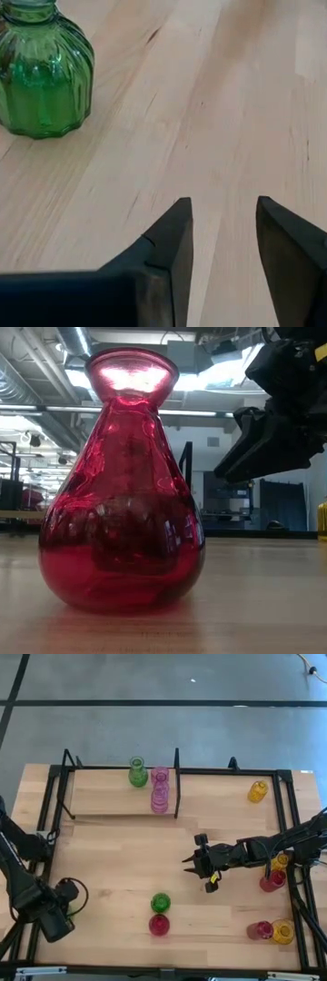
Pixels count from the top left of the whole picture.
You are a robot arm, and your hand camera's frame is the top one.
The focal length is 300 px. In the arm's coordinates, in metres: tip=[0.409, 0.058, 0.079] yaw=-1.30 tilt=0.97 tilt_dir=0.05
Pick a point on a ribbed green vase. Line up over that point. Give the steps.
Ribbed green vase: at (34, 77)
Going straight down, the gripper lands at: (168, 267)
Gap right in the image ≈ -0.089 m
Gap up in the image ≈ 0.080 m
Image right, in the arm's axes = (cos(yaw), sin(yaw)) = (cos(-1.30), sin(-1.30)) = (0.267, -0.964)
Image up, in the arm's axes = (-sin(yaw), cos(yaw)) = (0.964, 0.267)
Move = gap right × image right + gap up × image up = -0.089 × (0.267, -0.964) + 0.080 × (0.964, 0.267) = (0.053, 0.107) m
New position = tip + move = (0.409, 0.058) + (0.053, 0.107) = (0.462, 0.165) m
Length of the move = √(0.053² + 0.107²) = 0.119 m
Already lined up (within 0.02 m)? 0.119 ≥ 0.02, so no
